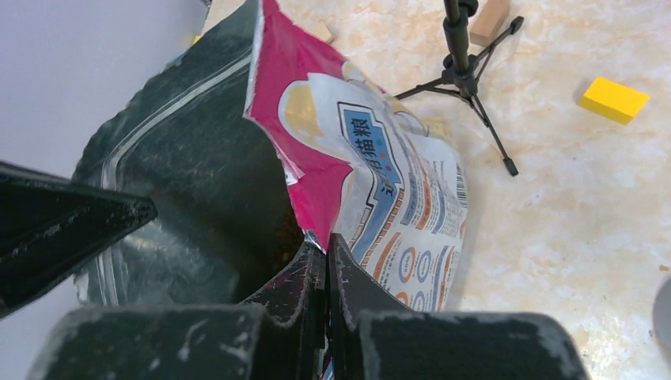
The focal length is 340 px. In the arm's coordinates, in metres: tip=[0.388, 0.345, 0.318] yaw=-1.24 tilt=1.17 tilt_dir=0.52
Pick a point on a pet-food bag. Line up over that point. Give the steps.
Pet-food bag: pixel (373, 174)
Spot straight below the gripper: (431, 268)
Offset right in the picture ≈ 0.016 m (measured parallel to the ground, though from here the point appears left of the landing spot)
Offset up in the picture ≈ 0.034 m
Picture right, in the arm's axes = (cos(yaw), sin(yaw)) = (cos(-1.24), sin(-1.24)) = (0.325, -0.946)
Picture up, in the arm's axes = (-sin(yaw), cos(yaw)) = (0.946, 0.325)
Move = offset right * picture right + offset up * picture up = 0.016 * (0.325, -0.946) + 0.034 * (0.946, 0.325) = (0.037, -0.004) m
Target = tip + move = (0.388, 0.345) + (0.037, -0.004) = (0.425, 0.341) m
Length of the move = sqrt(0.037^2 + (-0.004)^2) = 0.037 m
Already lined up (within 0.02 m)? 0.037 >= 0.02, so no
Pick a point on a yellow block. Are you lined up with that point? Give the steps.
Yellow block: pixel (611, 99)
Spot straight below the gripper: (431, 268)
Offset right in the picture ≈ 0.196 m
Offset up in the picture ≈ 0.164 m
Picture right, in the arm's axes = (cos(yaw), sin(yaw)) = (cos(-1.24), sin(-1.24)) = (0.325, -0.946)
Picture up, in the arm's axes = (-sin(yaw), cos(yaw)) = (0.946, 0.325)
Move = offset right * picture right + offset up * picture up = 0.196 * (0.325, -0.946) + 0.164 * (0.946, 0.325) = (0.219, -0.132) m
Target = tip + move = (0.388, 0.345) + (0.219, -0.132) = (0.607, 0.213) m
Length of the move = sqrt(0.219^2 + (-0.132)^2) = 0.256 m
Lined up (within 0.02 m)? 0.256 >= 0.02, so no
